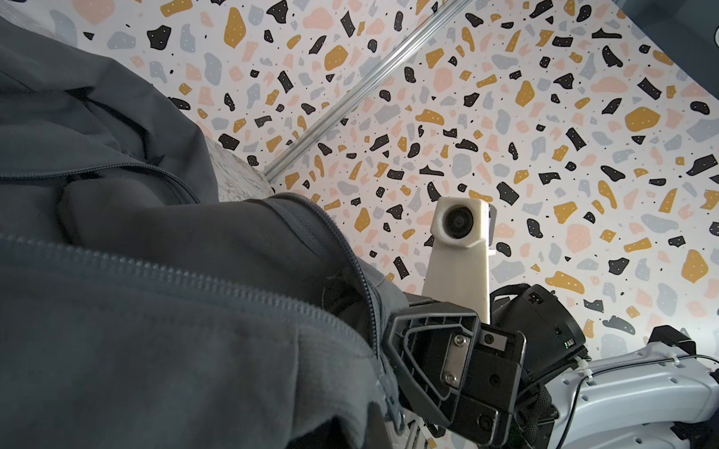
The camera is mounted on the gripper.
Query: i need the depth for the surface at column 66, row 322
A. 1.5 inches
B. 3.4 inches
C. 2.3 inches
Result: C.
Query: i need the depth for the surface at column 704, row 167
A. 17.7 inches
B. 11.7 inches
C. 26.7 inches
Result: C.
Query: From the camera, how far is the surface at column 117, row 144?
A. 22.8 inches
B. 11.1 inches
Result: B.
Query: i need the depth for the surface at column 634, row 157
A. 57.5 inches
B. 40.3 inches
C. 28.3 inches
D. 19.8 inches
Result: C.
